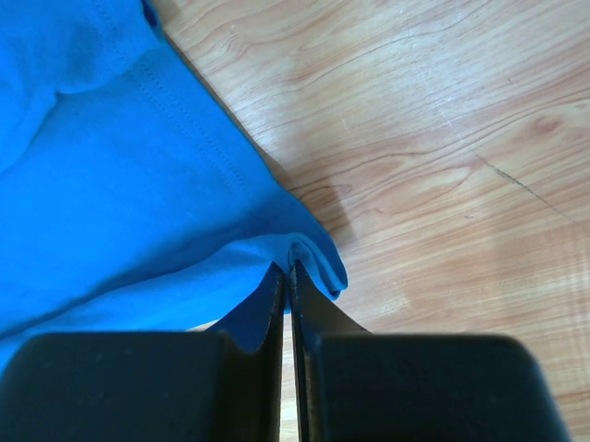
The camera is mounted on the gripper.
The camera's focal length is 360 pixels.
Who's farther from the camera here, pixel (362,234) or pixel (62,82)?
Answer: pixel (362,234)
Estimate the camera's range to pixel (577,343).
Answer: ~0.208 meters
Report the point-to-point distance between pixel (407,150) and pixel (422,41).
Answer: ~0.042 meters
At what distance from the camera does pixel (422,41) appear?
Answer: ~0.127 meters
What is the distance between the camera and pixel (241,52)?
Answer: ~0.136 meters
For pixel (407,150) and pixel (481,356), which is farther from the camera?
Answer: pixel (407,150)
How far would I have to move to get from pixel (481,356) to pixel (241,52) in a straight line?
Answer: ~0.134 meters
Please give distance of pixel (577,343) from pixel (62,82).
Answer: ~0.300 meters
